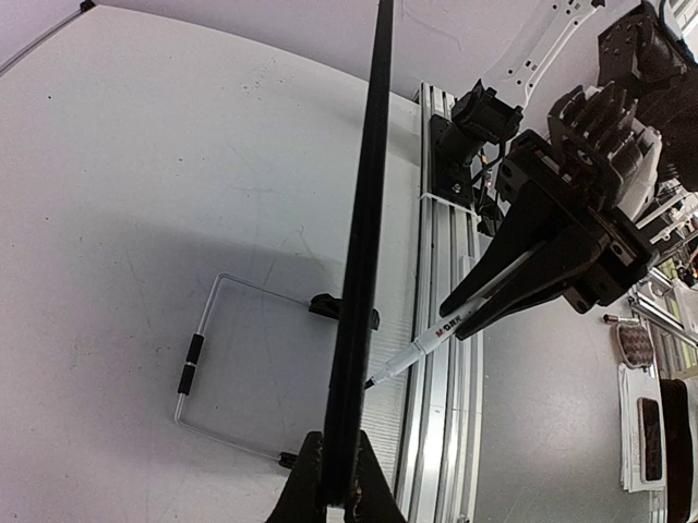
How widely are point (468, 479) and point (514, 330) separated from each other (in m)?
0.208

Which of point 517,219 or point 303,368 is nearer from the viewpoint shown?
point 517,219

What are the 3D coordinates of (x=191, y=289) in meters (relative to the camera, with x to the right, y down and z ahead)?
(-0.144, 0.034, 0.341)

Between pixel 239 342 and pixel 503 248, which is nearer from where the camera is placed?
pixel 503 248

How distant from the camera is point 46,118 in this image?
37.2 centimetres

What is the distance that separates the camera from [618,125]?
8.6 centimetres

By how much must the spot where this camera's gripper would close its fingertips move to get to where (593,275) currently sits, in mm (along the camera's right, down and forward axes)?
(136, -41, 74)

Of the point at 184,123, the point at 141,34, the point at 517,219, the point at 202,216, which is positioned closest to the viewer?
the point at 517,219

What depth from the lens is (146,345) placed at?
0.298m

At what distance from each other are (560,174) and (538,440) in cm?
37.1

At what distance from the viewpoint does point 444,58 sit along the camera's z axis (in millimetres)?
613

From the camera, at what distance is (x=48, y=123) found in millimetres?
369

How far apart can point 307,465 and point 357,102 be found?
23.44 inches

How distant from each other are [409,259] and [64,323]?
0.389 meters

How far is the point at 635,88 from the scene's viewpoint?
171 mm

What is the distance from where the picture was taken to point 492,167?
1.913ft

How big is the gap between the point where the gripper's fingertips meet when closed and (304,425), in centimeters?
24.5

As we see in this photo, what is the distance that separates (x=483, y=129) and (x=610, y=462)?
53.0 centimetres

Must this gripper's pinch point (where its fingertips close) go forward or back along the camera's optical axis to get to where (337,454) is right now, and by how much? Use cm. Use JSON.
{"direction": "back", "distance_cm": 2.6}

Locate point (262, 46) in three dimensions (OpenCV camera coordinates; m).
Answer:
(-0.141, -0.378, 0.593)

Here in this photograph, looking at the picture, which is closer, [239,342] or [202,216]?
[239,342]

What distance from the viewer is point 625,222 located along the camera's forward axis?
0.144 m

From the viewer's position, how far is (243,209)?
408 millimetres

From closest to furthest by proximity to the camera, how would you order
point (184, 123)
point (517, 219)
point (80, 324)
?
1. point (517, 219)
2. point (80, 324)
3. point (184, 123)

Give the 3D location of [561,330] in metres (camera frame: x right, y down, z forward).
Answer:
(0.330, 0.114, 0.480)

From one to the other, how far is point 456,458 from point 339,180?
36.2 centimetres

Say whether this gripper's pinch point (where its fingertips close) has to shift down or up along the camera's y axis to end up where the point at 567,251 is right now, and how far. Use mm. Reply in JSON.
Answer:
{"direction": "up", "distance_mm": 53}
